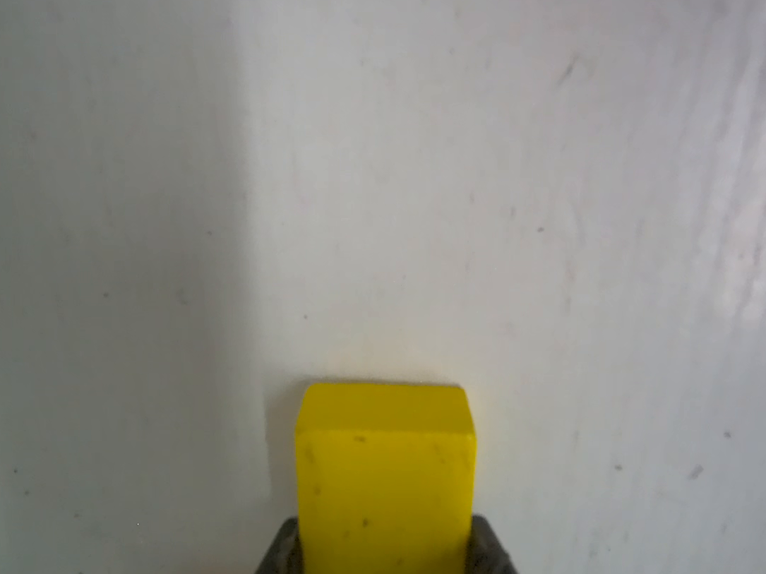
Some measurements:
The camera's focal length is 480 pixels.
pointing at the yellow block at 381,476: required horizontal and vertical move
That's 0.001 metres to the left and 0.024 metres up.
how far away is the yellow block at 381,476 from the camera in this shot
Estimated at 0.079 metres.
